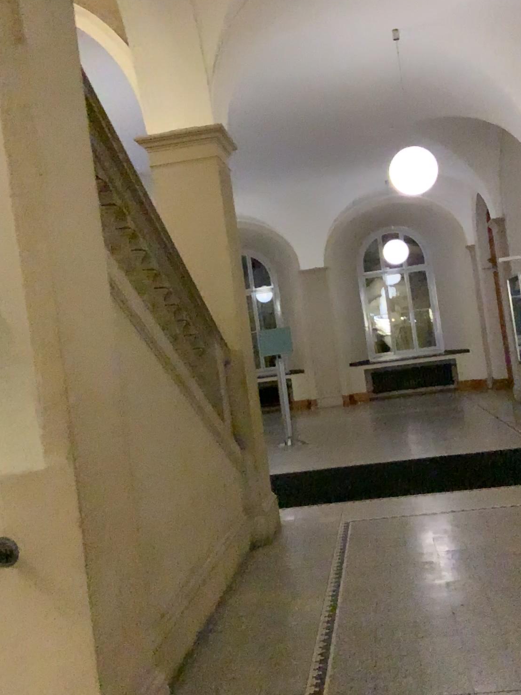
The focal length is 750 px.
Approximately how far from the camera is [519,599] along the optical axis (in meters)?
3.94

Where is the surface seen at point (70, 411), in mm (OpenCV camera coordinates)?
(-655, 219, 2636)

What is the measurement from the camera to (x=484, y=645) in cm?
346

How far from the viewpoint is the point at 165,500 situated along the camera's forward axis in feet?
13.3

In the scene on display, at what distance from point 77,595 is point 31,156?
58.9 inches

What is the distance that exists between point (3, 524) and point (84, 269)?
94 cm

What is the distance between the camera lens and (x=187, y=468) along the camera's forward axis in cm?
452

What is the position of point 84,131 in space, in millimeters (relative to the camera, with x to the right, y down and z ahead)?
(-714, -875, 3050)

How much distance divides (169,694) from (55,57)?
2.69m

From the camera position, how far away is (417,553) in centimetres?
498

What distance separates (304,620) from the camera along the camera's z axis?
13.4 feet

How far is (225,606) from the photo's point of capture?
4457 millimetres

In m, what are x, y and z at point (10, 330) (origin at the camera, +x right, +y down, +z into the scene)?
(-0.81, -0.06, 2.48)

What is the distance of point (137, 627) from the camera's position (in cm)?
292

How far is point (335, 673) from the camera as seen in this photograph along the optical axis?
3391 mm

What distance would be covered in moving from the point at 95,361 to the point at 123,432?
1.95 ft
